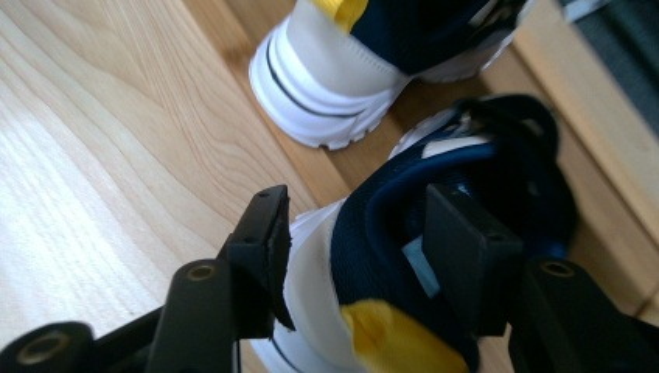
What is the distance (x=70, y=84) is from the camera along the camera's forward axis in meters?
0.188

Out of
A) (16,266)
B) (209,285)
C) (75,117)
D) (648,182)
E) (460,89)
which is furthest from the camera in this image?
(648,182)

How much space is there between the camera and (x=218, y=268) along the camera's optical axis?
6.8cm

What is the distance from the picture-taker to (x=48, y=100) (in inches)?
7.21

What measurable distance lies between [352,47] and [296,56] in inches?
1.28

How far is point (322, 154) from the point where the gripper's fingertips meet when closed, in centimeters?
9.6

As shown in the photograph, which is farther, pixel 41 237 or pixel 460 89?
pixel 460 89

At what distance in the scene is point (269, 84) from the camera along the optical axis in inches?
7.13

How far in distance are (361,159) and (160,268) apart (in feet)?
0.433

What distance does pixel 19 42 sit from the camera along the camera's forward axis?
186mm

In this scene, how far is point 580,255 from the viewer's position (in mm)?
243

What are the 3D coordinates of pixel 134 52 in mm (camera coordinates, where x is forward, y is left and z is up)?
(201, 116, 80)

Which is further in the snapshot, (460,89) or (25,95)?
(460,89)

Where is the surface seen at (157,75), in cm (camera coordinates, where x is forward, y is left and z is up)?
(20.1, 10.2, 6.6)

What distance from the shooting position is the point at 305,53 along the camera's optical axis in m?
0.163

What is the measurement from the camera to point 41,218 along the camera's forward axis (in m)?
0.169

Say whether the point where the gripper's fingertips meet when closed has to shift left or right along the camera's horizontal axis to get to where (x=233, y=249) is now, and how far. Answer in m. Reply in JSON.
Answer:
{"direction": "left", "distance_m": 0.029}

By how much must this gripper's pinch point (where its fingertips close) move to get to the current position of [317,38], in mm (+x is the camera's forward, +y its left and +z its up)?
(42, 14, 74)

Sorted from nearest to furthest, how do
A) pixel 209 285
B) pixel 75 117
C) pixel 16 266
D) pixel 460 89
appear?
pixel 209 285
pixel 16 266
pixel 75 117
pixel 460 89

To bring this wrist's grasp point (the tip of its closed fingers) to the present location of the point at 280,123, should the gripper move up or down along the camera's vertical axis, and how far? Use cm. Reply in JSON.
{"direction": "up", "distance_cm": 4.1}

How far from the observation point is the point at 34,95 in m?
0.182

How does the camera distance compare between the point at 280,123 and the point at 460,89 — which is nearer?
the point at 280,123

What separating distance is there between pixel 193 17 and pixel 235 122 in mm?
74

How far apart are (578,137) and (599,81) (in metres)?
0.073

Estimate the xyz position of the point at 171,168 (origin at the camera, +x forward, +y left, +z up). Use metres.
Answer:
(0.191, 0.089, 0.010)

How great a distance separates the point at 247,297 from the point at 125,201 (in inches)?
5.60

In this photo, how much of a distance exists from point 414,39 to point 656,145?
0.964ft
